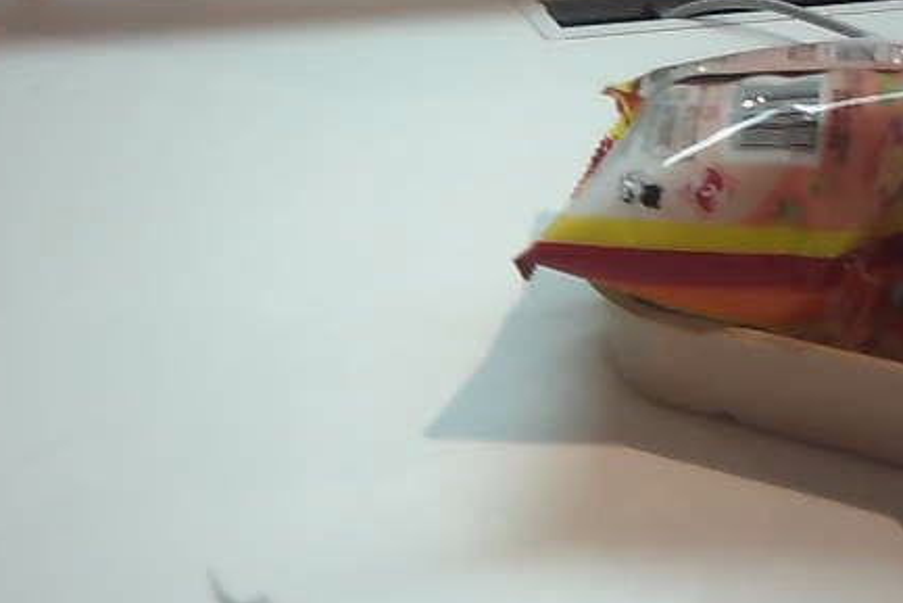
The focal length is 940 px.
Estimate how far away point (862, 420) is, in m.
0.28
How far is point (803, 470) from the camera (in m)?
0.29
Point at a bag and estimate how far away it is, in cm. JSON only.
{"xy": [849, 190], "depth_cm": 24.4}
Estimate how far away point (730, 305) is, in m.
0.26
